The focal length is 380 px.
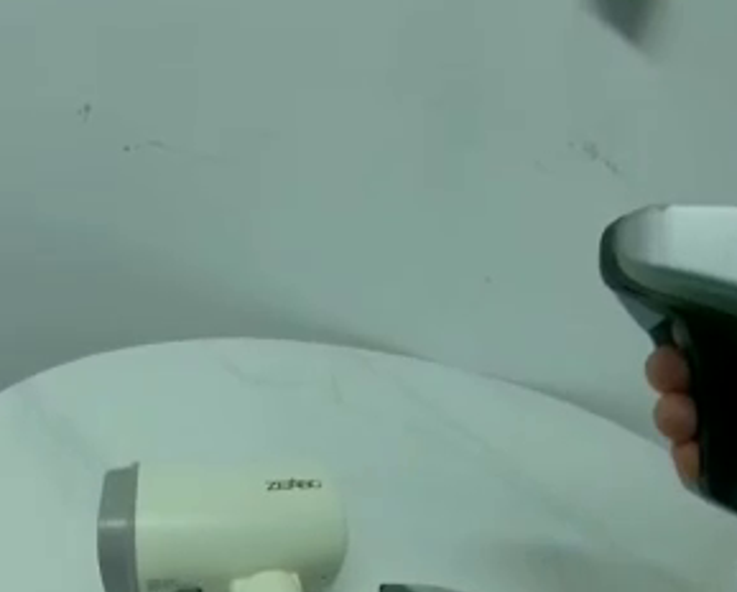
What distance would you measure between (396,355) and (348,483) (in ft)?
0.796

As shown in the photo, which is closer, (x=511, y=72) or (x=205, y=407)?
(x=205, y=407)

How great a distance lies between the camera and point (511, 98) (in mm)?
420

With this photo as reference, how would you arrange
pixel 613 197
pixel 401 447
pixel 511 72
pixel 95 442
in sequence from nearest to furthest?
pixel 95 442, pixel 401 447, pixel 511 72, pixel 613 197

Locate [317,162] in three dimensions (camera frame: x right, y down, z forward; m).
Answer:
(-0.051, -0.144, 0.417)

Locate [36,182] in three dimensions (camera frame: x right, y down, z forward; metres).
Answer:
(-0.380, -0.161, 0.364)

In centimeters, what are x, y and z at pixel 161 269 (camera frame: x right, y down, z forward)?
(-24.4, -4.1, 42.6)

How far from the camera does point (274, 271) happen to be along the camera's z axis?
1.474ft

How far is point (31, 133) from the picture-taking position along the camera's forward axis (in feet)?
1.134

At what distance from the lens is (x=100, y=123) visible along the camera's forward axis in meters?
0.361

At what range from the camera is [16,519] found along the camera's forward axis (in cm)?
13.6

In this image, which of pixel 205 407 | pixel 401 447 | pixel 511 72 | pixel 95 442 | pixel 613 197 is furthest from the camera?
pixel 613 197

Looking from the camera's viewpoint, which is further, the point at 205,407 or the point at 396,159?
the point at 396,159

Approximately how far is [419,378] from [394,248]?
157 millimetres

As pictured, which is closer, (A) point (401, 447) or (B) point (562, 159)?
(A) point (401, 447)

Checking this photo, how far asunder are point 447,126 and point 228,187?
24.2 cm

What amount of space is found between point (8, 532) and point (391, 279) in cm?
43.7

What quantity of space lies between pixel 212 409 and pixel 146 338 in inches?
8.95

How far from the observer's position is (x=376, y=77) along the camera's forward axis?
396mm

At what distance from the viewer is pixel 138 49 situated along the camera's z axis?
34.5 cm

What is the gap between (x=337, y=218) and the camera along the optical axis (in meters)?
0.440

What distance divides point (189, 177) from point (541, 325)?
473 mm

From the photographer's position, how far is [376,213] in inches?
17.49
